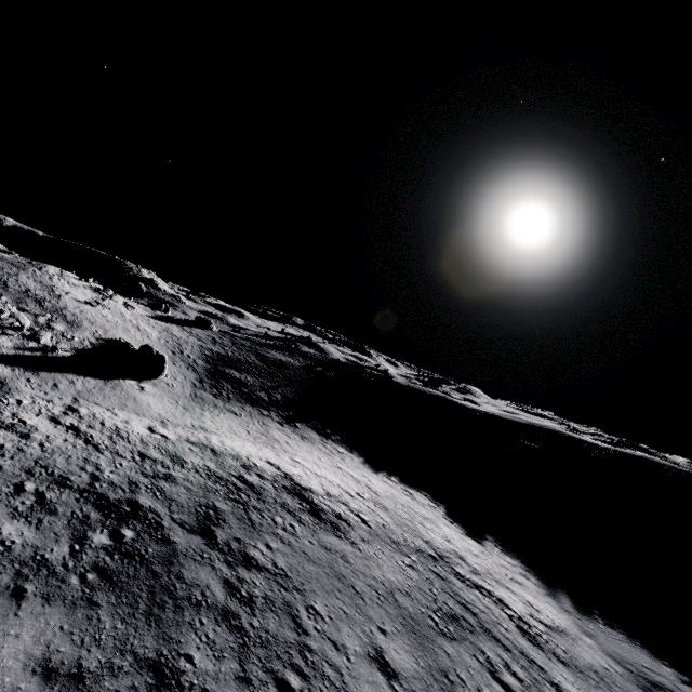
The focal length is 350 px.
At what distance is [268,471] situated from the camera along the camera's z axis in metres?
22.4

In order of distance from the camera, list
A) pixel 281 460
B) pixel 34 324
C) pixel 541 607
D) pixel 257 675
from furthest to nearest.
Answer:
pixel 34 324
pixel 281 460
pixel 541 607
pixel 257 675

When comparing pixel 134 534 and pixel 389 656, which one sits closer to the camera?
pixel 389 656

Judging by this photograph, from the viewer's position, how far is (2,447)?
1551 centimetres

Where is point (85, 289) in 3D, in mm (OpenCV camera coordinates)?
(-30814, -6727, 41000)

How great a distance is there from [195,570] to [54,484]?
7.21 m

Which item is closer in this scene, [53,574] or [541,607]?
[53,574]

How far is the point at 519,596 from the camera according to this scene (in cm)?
1897

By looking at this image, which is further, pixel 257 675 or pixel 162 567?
pixel 162 567

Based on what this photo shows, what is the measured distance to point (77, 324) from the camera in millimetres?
32281

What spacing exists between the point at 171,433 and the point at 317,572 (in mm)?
14362

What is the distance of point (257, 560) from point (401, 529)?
10292 millimetres

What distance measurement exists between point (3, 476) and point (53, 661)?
8.70 m

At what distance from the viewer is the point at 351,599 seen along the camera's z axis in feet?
45.3

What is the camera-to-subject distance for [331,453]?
3123 centimetres

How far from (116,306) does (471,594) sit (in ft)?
151

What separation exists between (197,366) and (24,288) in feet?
55.1

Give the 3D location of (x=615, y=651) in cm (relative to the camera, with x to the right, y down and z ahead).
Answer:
(1362, 1542, 1747)

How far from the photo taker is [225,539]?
48.0 ft

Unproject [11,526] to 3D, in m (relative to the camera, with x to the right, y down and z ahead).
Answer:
(-11.30, 6.08, 11.69)

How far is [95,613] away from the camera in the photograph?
32.6 feet

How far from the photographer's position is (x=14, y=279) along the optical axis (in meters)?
32.6

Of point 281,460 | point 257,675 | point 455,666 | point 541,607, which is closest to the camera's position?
point 257,675
